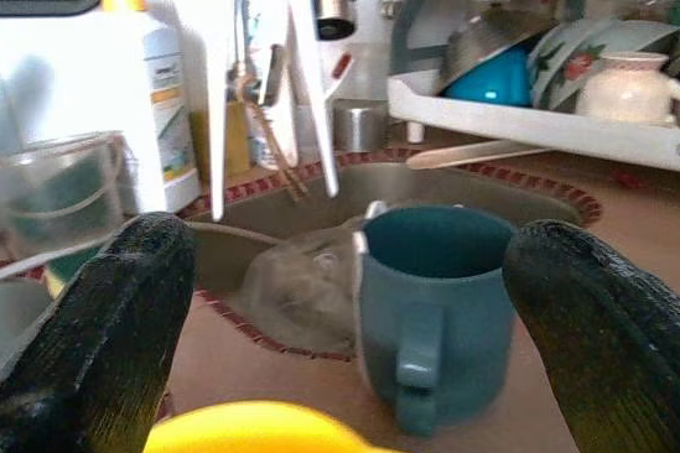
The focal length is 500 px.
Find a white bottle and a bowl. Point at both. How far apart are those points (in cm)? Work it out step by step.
White bottle: pixel (143, 46), depth ≈ 45.6 cm
Bowl: pixel (501, 29), depth ≈ 68.9 cm
Difference in the image plane ≈ 42.3 cm
Depth difference = 68.9 − 45.6 = 23.3 cm
Distance = √(difference in the image plane² + depth difference²) = √(42.3² + 23.3²) = 48.3 cm
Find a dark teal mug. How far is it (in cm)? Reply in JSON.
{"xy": [434, 307], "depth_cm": 21.2}
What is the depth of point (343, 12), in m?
0.428
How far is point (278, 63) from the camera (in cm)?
58.8
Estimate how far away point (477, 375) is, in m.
0.237
